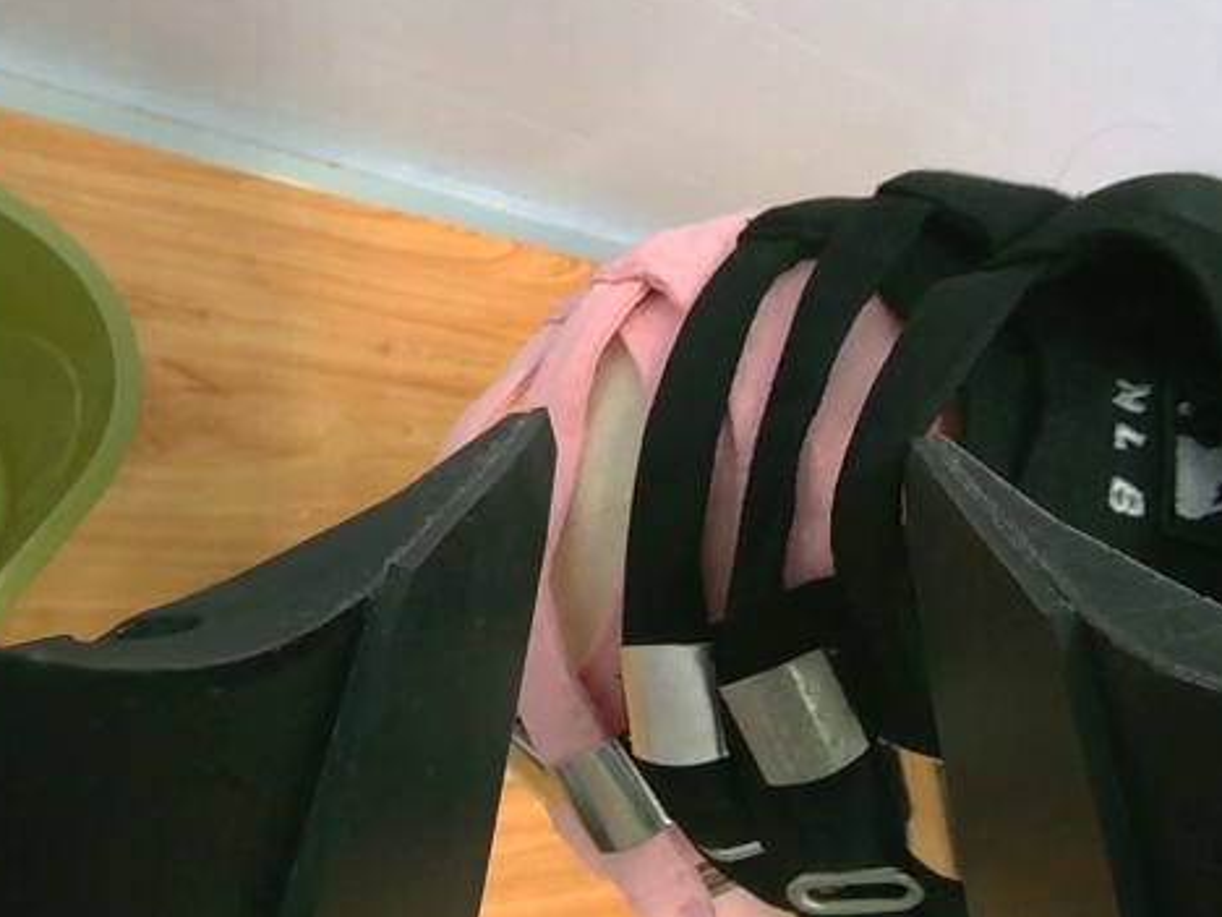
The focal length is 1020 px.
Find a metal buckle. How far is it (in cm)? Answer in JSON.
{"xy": [815, 892], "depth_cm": 17.8}
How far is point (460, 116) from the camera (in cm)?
63.1
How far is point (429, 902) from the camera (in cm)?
9.5
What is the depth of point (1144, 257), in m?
0.18
